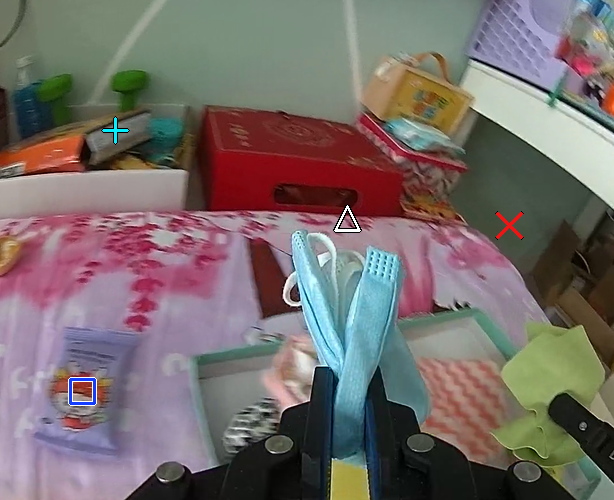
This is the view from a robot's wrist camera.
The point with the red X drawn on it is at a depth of 123.7 centimeters.
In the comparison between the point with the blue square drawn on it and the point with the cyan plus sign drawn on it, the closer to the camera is the point with the blue square drawn on it.
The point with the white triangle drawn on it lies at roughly 49.3 centimeters from the camera.
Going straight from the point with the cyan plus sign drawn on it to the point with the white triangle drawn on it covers 35.0 centimeters.
